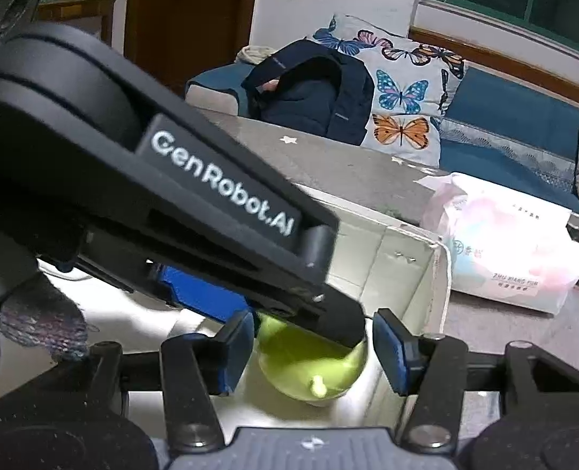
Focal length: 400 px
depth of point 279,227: 8.3 cm
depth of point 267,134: 50.3 cm
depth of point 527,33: 179.0 cm
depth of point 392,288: 22.8 cm
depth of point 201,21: 209.0 cm
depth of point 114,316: 21.6 cm
